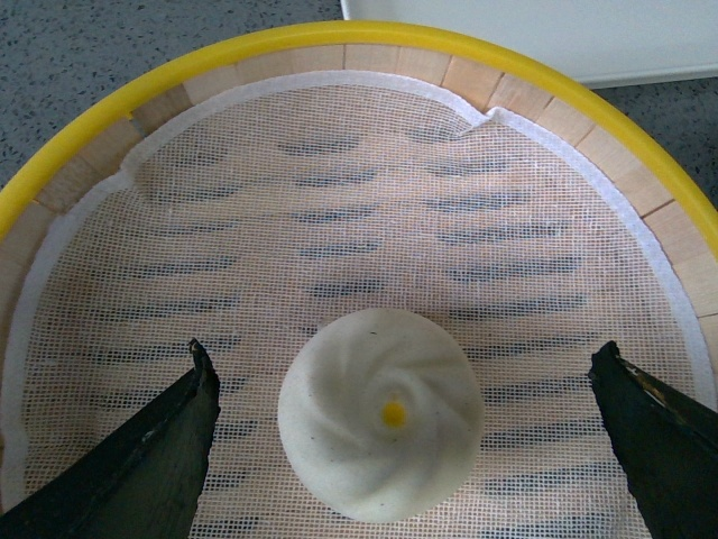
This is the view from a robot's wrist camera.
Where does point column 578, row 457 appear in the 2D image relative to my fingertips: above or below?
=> below
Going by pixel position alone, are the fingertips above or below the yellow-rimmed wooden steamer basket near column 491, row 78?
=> below
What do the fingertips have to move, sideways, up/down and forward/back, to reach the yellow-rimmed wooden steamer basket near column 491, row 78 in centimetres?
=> right by 3.3 centimetres, up by 5.0 centimetres and forward by 7.7 centimetres
